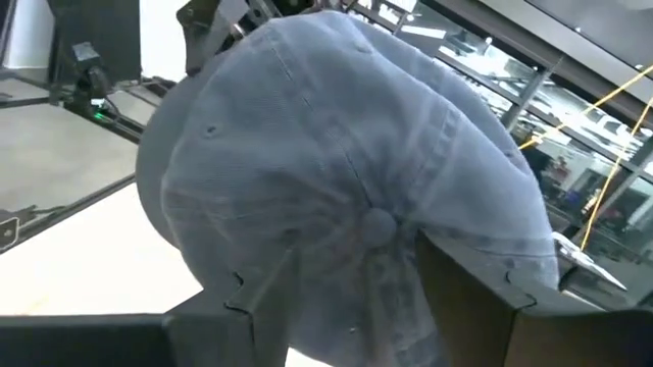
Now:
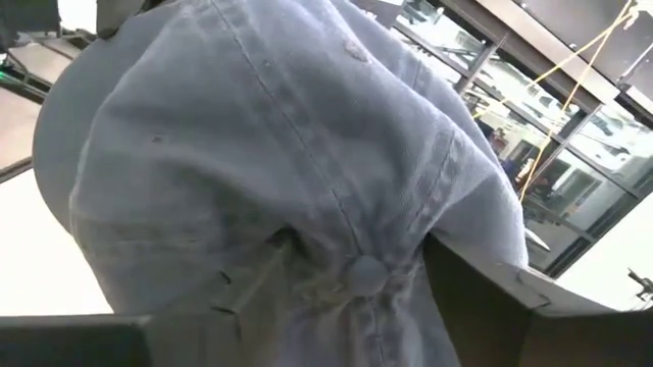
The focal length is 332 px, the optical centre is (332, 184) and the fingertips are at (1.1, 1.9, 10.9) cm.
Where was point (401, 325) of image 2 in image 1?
[412, 279]
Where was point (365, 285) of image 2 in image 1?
[378, 235]
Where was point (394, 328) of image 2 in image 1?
[407, 280]
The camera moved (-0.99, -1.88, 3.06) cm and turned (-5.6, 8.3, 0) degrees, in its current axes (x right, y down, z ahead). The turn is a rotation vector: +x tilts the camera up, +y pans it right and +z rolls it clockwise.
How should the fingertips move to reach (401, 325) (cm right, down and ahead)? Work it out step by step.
In image 1: (412, 279)
Lens distortion: small
With the camera's turn undone = (412, 279) rotated by (5.6, -8.3, 0) degrees = (361, 243)
Parallax in y = 243 − 325 = -82 px
Pixels from centre = 243 − 184 = 59 px
Depth = (focal length × move down − pixels from centre × move ahead) / parallax = (332 × (-1.88) − 59 × 3.06) / (-82) = (-624.16 − 180.54) / (-82) = -804.7 / (-82) = 9.8 cm
Right of the camera = (x − centre x) × depth / focal length = (401 − 332) × 9.8 / 332 = 2.0 cm
Down from the camera = (y − centre y) × depth / focal length = (325 − 184) × 9.8 / 332 = 4.2 cm
Offset = (right, down, depth) − fingertips = (2.0, 4.2, 9.8) − (1.1, 1.9, 10.9) = (0.9, 2.3, -1.1) cm
Between the fingers? no
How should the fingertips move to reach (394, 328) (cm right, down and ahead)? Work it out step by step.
In image 1: (407, 280)
Lens distortion: small
With the camera's turn undone = (407, 280) rotated by (5.6, -8.3, 0) degrees = (357, 244)
Parallax in y = 244 − 328 = -84 px
Pixels from centre = 244 − 184 = 60 px
Depth = (focal length × move down − pixels from centre × move ahead) / parallax = (332 × (-1.88) − 60 × 3.06) / (-84) = (-624.16 − 183.6) / (-84) = -807.76 / (-84) = 9.6 cm
Right of the camera = (x − centre x) × depth / focal length = (394 − 332) × 9.6 / 332 = 1.8 cm
Down from the camera = (y − centre y) × depth / focal length = (328 − 184) × 9.6 / 332 = 4.2 cm
Offset = (right, down, depth) − fingertips = (1.8, 4.2, 9.6) − (1.1, 1.9, 10.9) = (0.7, 2.3, -1.3) cm
Between the fingers? maybe
